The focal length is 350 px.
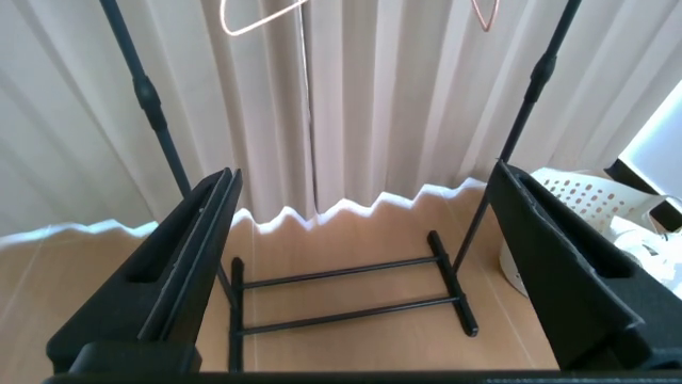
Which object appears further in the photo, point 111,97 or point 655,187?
point 655,187

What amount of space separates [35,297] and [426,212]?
148.4cm

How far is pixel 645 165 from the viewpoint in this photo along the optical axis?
1493 millimetres

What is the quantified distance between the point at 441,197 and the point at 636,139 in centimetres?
88.8

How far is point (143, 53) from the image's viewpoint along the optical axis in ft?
2.884

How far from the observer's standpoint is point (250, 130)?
3.608 ft

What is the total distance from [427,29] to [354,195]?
69.9 cm

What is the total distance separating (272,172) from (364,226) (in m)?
0.445

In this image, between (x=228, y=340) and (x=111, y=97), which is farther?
(x=228, y=340)

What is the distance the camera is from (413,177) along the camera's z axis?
141.8cm

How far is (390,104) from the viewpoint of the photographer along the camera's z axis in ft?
3.866

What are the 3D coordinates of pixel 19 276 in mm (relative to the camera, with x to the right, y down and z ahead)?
(-1148, 308, 1247)

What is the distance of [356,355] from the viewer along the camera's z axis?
1090 millimetres

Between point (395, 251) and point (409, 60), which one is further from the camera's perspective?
point (395, 251)

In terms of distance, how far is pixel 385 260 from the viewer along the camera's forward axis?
4.353 ft

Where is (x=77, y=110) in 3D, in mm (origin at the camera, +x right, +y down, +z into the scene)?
(-746, -232, 990)

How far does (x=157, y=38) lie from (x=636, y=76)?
63.22 inches

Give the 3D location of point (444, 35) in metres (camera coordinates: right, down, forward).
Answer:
(0.306, -0.446, 0.995)

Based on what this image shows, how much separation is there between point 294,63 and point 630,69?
3.970 feet

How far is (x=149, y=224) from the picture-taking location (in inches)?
54.26

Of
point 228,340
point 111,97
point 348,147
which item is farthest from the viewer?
point 348,147

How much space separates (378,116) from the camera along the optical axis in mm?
1173

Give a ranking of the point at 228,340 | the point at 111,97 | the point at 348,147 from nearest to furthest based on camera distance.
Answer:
the point at 111,97
the point at 228,340
the point at 348,147
